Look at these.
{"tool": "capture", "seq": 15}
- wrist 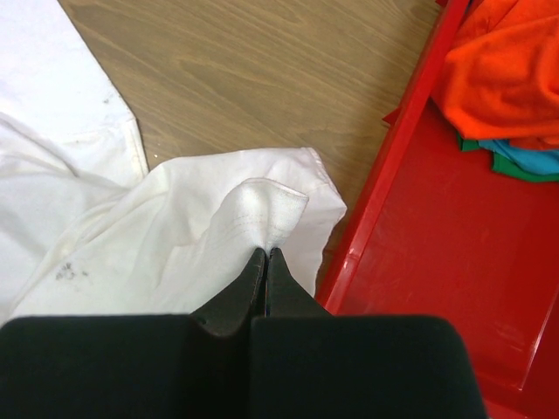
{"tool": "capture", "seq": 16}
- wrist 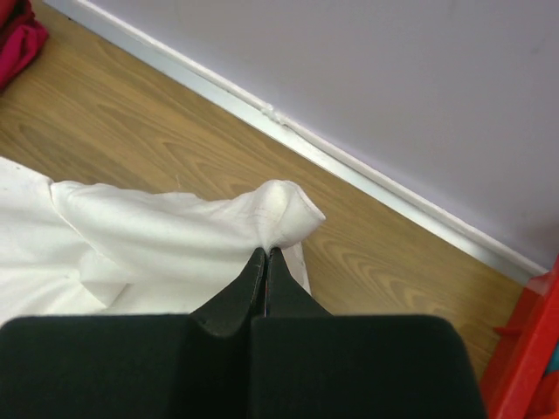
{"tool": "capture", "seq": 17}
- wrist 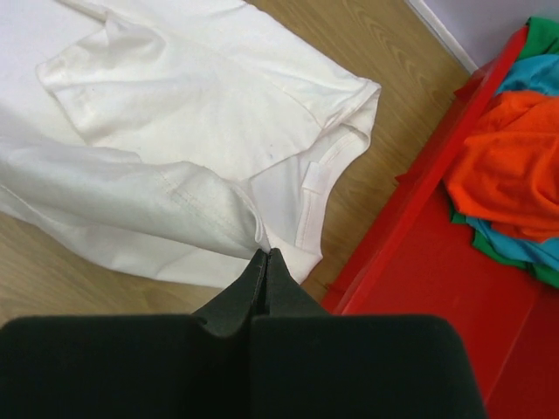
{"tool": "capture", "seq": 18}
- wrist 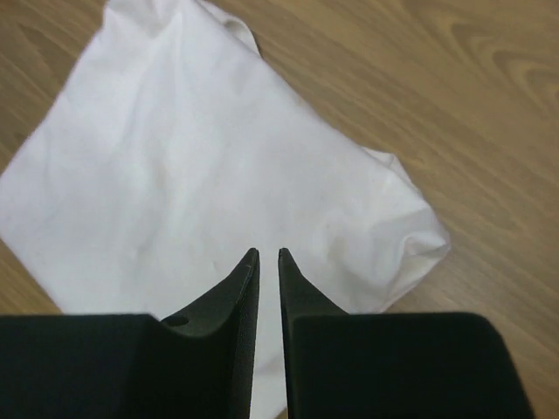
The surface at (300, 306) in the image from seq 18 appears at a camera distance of 3.4 inches.
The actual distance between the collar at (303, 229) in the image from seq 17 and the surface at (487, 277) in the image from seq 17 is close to 10.1 inches.
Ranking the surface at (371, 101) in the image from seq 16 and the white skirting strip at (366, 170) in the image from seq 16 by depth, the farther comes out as the white skirting strip at (366, 170) in the image from seq 16.
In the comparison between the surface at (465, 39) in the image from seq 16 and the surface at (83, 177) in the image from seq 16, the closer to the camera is the surface at (465, 39) in the image from seq 16.
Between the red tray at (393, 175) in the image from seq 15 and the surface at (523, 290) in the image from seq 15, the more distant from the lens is the surface at (523, 290) in the image from seq 15.
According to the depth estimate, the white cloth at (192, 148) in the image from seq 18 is 8.8 inches from the camera.
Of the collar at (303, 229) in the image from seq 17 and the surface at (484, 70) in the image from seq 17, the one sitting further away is the surface at (484, 70) in the image from seq 17.
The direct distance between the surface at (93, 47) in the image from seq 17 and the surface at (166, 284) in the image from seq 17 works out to 8.5 inches.
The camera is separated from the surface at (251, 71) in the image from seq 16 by 13.4 inches.
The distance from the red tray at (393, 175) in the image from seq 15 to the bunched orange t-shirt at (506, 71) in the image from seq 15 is 5.4 inches.
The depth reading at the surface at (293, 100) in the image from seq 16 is 13.3 inches.
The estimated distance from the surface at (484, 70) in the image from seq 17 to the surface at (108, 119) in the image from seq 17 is 16.5 inches.
